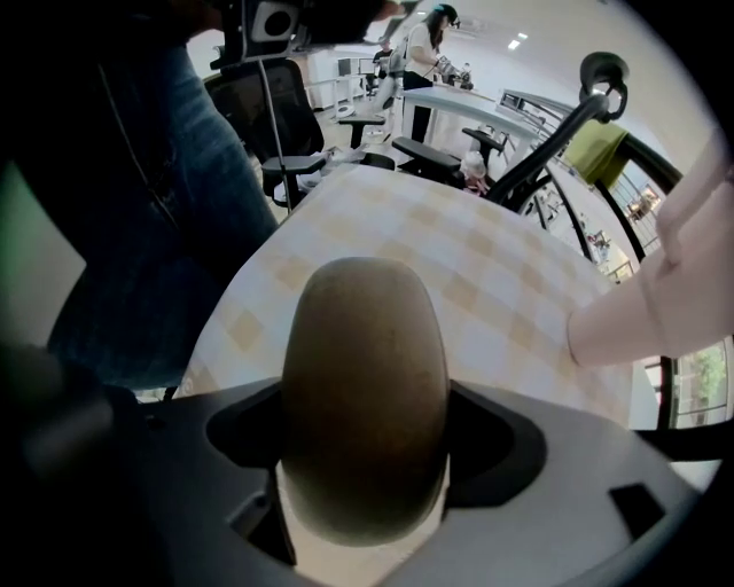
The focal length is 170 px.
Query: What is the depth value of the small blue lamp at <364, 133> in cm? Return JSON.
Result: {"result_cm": null}
Query: Between pixel <401, 192> and the tablecloth at <483, 265>, what's the distance in cm? Return JSON.
Result: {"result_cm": 13.8}
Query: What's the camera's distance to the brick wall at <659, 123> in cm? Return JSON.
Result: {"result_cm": null}
Query: how far away is pixel <516, 360> from the camera in this shot
[cm] Return JSON.
Result: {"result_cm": 11.8}
Query: distance from camera to pixel <304, 257> in cm? Return JSON.
Result: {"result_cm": 16.5}
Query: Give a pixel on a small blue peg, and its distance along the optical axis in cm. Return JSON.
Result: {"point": null, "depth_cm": null}
